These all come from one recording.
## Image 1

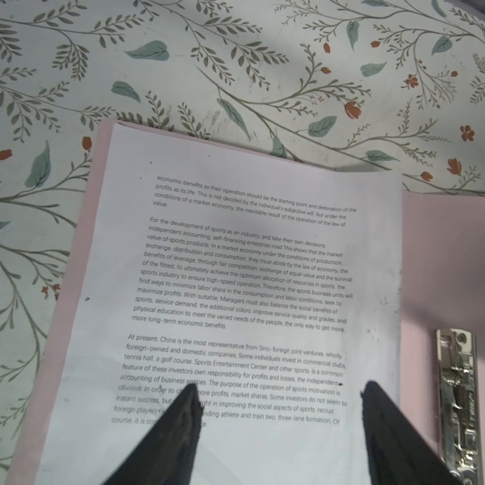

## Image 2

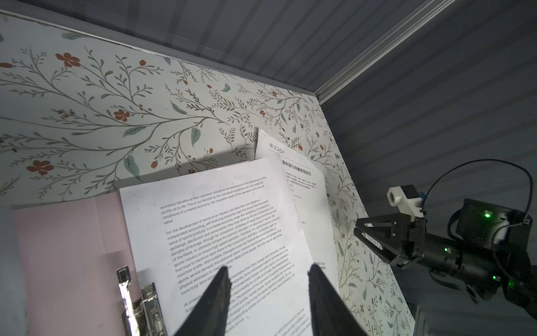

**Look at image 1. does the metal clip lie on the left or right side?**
Right.

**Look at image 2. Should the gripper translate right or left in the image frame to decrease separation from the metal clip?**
Left.

